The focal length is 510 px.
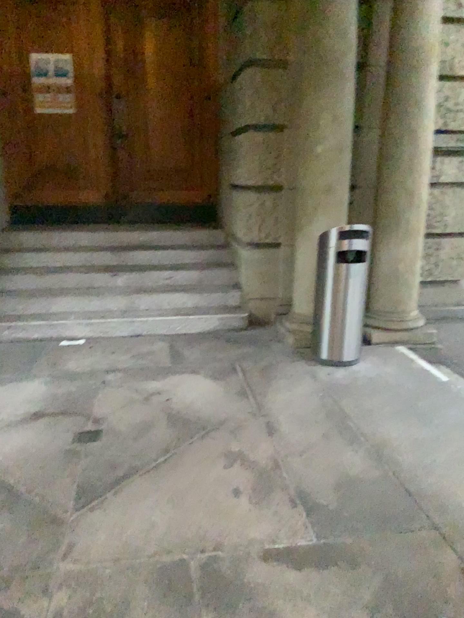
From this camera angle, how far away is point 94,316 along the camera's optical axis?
4.59 metres

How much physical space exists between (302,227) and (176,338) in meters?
1.44

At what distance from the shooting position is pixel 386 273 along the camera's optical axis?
434cm

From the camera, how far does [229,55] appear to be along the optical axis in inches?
188

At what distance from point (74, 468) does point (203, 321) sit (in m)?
2.30

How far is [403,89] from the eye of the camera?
4016 millimetres

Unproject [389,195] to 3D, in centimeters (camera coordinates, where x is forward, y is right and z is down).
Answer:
(420, 129, -87)

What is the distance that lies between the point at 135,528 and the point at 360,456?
1.20m

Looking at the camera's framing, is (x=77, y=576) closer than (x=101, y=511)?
Yes

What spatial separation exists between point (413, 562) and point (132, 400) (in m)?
1.93

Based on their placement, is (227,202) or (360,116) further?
(227,202)

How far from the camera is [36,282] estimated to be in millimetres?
4910

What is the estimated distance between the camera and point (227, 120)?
4.84 meters

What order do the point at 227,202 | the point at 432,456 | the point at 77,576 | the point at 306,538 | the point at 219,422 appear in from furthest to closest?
1. the point at 227,202
2. the point at 219,422
3. the point at 432,456
4. the point at 306,538
5. the point at 77,576

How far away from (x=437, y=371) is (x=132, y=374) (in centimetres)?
229

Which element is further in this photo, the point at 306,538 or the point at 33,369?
the point at 33,369

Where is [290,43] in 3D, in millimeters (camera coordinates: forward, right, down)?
(4043, 465, -2041)

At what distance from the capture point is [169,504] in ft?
7.41

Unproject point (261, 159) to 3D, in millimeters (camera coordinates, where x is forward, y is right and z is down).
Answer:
(4500, 263, -1255)

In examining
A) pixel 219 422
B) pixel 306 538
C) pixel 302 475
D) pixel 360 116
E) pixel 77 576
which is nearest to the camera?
pixel 77 576

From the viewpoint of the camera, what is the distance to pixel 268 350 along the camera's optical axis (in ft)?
14.1

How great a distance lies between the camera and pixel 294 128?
3979 millimetres

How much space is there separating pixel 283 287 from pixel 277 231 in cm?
49
